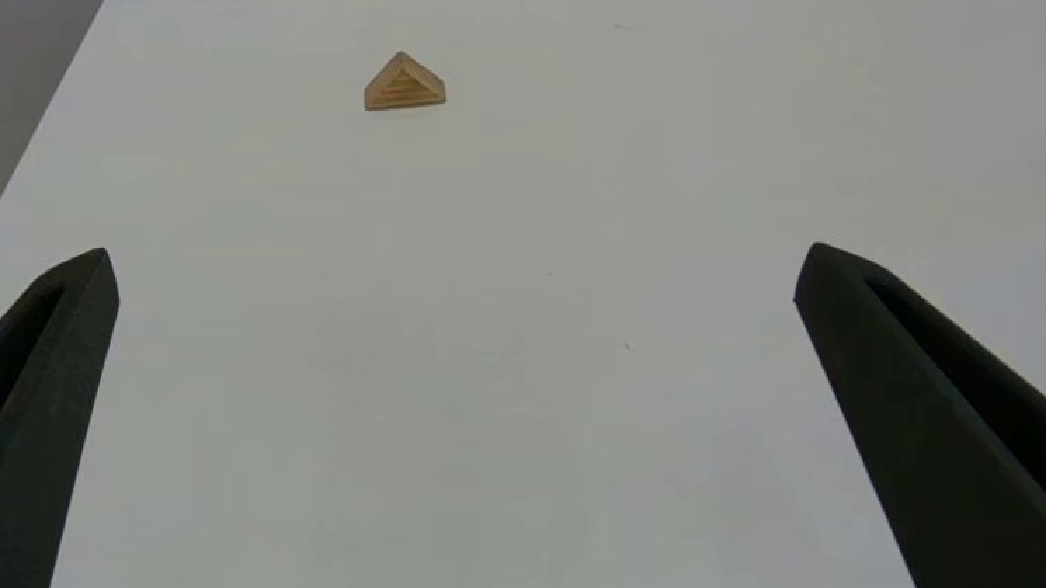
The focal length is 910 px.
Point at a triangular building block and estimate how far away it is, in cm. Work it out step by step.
Location: (405, 83)
Opposite edges: (370, 83), (438, 75)
Apparent span = sqrt((438 - 370)**2 + (83 - 75)**2) = 68 px
True span ~ 4.0 cm
Distance = focal length * true span / apparent span = 910 * 4.0 / 68 = 53.5 cm
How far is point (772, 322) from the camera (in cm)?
38.8
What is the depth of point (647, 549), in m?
0.316
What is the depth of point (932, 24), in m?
0.551
